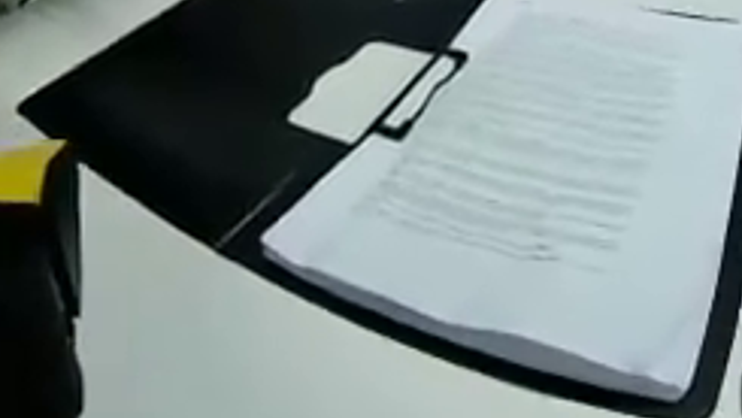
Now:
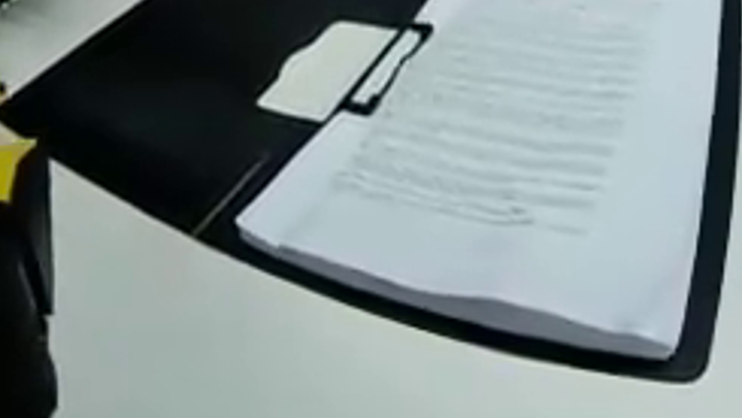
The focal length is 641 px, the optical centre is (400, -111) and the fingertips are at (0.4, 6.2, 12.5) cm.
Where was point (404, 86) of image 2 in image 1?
[436, 113]
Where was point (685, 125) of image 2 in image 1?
[711, 170]
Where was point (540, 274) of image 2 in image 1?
[560, 310]
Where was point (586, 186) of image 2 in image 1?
[610, 225]
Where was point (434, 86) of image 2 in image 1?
[465, 115]
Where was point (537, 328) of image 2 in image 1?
[553, 364]
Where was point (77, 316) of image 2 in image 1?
[103, 320]
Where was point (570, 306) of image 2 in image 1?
[587, 344]
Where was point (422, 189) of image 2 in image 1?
[448, 219]
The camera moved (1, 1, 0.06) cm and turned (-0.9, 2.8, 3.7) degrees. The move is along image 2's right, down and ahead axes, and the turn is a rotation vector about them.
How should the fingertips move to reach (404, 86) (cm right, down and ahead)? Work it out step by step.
Same point in image 1: (436, 113)
Lens distortion: too large to triangulate
Depth by eye ≈ 37.9 cm
Right of the camera ≈ 0.2 cm
Down from the camera ≈ 12.1 cm
Offset = (right, down, depth) - fingertips = (0.2, 12.1, 37.9) - (0.4, 6.2, 12.5) = (-0.2, 5.9, 25.4) cm
Between the fingers? no
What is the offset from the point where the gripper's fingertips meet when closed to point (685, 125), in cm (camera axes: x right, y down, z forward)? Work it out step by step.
Same point in image 1: (711, 170)
Lens distortion: too large to triangulate
Depth by eye ≈ 30.1 cm
Right of the camera ≈ 15.2 cm
Down from the camera ≈ 12.6 cm
Offset = (right, down, depth) - fingertips = (15.2, 12.6, 30.1) - (0.4, 6.2, 12.5) = (14.8, 6.4, 17.6) cm
Between the fingers? no
